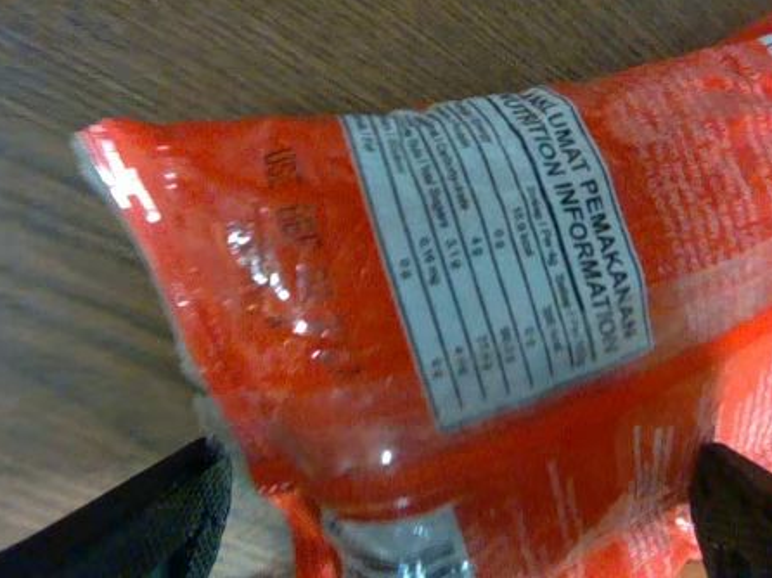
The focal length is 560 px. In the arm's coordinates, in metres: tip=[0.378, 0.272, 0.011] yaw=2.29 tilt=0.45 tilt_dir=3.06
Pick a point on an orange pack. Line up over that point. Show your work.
Orange pack: pixel (537, 284)
Spot straight below the gripper: (455, 470)
Gap right in the image: about 0.003 m
Gap up in the image: about 0.035 m
Image right, in the arm's axes = (cos(yaw), sin(yaw)) = (cos(2.29), sin(2.29)) = (-0.659, 0.752)
Image up, in the arm's axes = (-sin(yaw), cos(yaw)) = (-0.752, -0.659)
Move = gap right * image right + gap up * image up = 0.003 * (-0.659, 0.752) + 0.035 * (-0.752, -0.659) = (-0.028, -0.021) m
Target = tip + move = (0.378, 0.272) + (-0.028, -0.021) = (0.350, 0.251) m
Length of the move = sqrt((-0.028)^2 + (-0.021)^2) = 0.035 m
Lined up before the move (within 0.02 m)? 0.035 >= 0.02, so no
